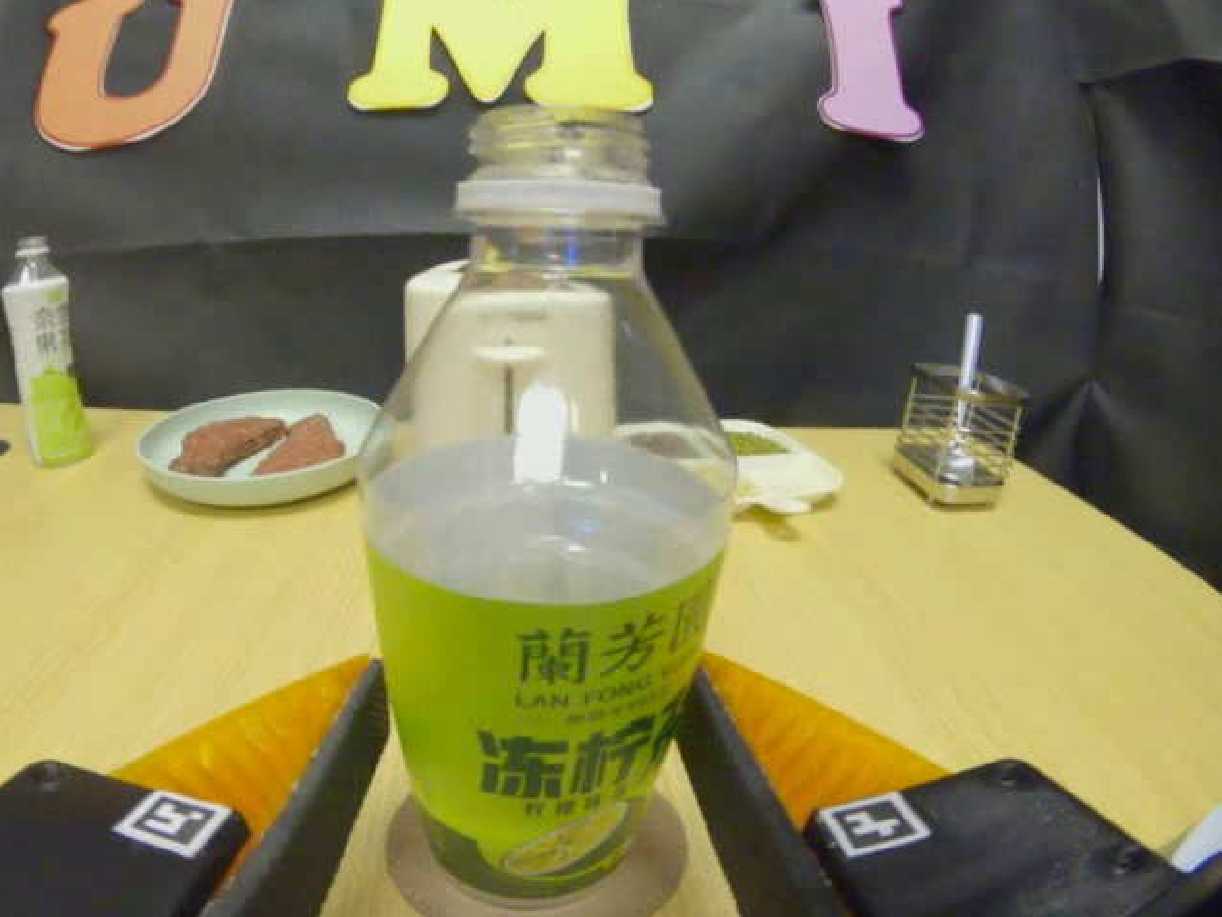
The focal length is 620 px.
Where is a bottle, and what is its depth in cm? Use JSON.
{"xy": [545, 450], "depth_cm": 9.1}
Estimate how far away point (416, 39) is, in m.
0.547
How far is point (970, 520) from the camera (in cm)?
37.9
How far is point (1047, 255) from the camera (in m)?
0.624
